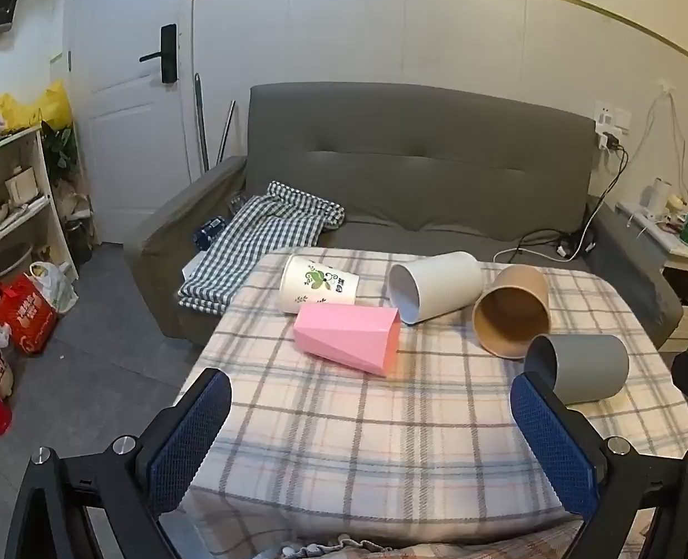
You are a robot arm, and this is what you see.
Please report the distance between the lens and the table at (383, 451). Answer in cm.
Approx. 25.9 centimeters
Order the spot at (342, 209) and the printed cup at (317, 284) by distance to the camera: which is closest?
The printed cup at (317, 284)
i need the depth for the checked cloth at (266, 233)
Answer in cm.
Approx. 89.2 centimeters
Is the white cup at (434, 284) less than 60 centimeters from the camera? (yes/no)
Yes
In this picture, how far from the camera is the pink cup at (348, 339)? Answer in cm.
Approx. 31.0 centimeters
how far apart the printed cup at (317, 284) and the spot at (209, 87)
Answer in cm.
Approx. 113.5 centimeters
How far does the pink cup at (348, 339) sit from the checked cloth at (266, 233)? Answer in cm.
Approx. 64.4 centimeters
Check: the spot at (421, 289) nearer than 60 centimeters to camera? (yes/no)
Yes
